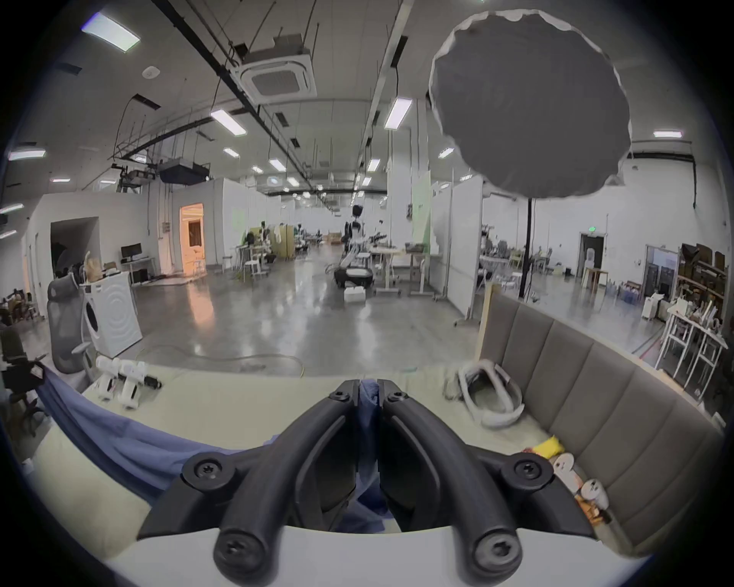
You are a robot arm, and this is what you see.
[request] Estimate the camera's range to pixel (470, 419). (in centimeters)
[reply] Depth: 58.2 centimeters.
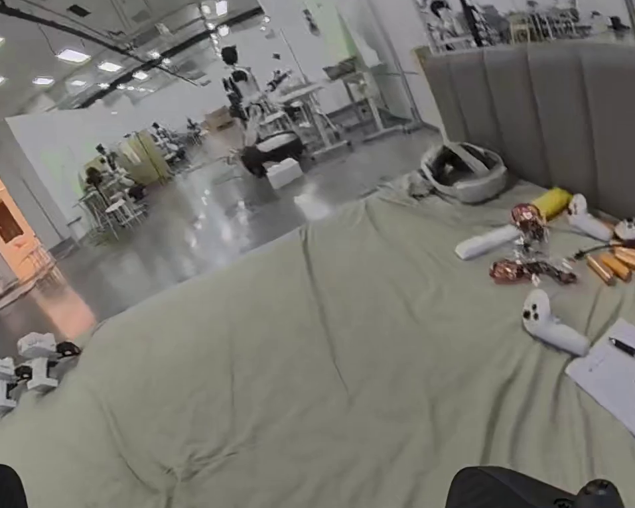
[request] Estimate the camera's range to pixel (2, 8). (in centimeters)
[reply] Depth: 287.3 centimeters.
